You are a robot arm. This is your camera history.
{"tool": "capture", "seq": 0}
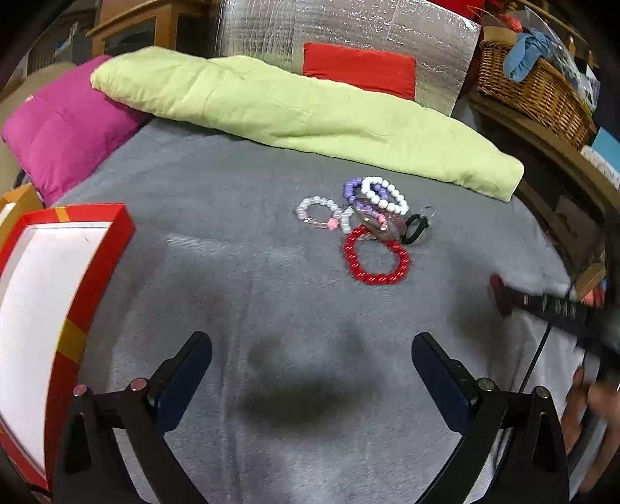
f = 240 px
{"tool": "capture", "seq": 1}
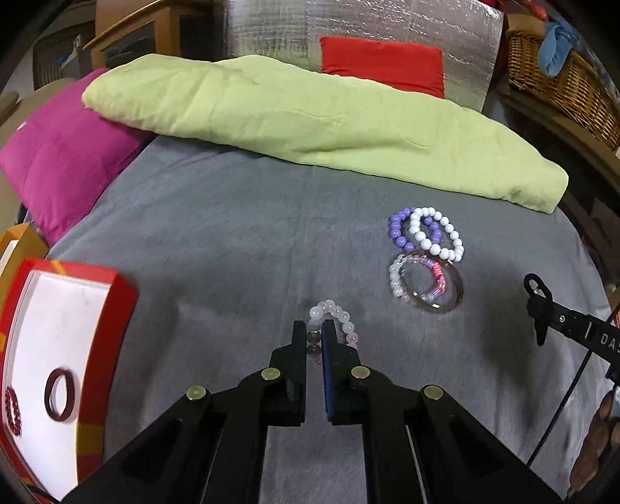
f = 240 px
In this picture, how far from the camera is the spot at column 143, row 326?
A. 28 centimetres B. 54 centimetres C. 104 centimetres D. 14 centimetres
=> D
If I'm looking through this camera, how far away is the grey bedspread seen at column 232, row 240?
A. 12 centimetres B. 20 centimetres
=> B
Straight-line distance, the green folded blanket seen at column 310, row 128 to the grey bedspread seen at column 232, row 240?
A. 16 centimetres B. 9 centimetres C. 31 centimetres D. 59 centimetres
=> A
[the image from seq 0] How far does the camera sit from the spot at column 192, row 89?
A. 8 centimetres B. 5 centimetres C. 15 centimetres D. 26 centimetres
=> D
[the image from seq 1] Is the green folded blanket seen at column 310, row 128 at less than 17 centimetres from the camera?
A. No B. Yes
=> A
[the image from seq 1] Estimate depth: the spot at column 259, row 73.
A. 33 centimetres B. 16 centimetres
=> A
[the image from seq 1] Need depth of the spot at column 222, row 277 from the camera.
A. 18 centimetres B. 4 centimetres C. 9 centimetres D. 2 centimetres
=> A
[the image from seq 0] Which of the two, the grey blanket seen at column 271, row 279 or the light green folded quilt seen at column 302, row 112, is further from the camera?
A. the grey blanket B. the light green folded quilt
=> B
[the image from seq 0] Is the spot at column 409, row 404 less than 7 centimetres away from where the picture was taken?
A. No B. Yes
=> A
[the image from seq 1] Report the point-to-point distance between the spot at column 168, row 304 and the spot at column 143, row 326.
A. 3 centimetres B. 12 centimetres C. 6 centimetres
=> A
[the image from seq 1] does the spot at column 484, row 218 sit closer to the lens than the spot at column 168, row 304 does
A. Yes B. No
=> B
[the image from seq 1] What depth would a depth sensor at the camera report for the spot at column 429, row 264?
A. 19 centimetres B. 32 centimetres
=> A
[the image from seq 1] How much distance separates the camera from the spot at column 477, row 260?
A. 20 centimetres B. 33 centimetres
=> A
